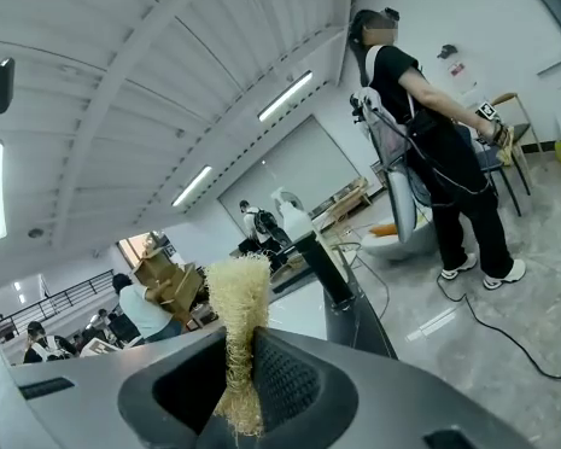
Let me know the depth of the spot at pixel [261, 87].
about 2.68 metres

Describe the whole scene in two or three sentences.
A gripper in the foreground holds a pale yellow, fibrous bundle upright. Behind it is a large bright room with a white ribbed ceiling, strip lights and a shiny grey floor, tilted in the view. A person in black stands on the right with a backpack and cables, and several other people are busy farther back.

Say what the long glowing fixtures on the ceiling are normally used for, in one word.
Lighting

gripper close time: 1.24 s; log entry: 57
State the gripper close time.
1.24 s

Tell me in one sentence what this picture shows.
It shows a tilted wide-angle view from a gripper holding a pale, fibrous bundle in a large room where several people are working.

I'm trying to figure out how much farther back the spot at pixel [272, 118] is than the loofah tuft at [240, 334]. Any idea?
about 4.06 metres

